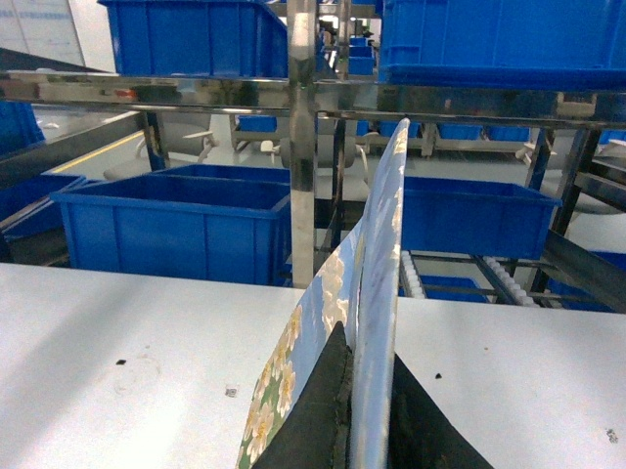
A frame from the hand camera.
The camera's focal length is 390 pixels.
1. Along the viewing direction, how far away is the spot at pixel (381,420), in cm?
7 cm
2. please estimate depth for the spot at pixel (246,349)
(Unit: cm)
56 cm
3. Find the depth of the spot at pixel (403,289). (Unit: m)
0.94 m
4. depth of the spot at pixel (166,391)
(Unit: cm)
50 cm
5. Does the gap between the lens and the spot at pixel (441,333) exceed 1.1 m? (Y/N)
N
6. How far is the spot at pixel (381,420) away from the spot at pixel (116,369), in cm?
56 cm
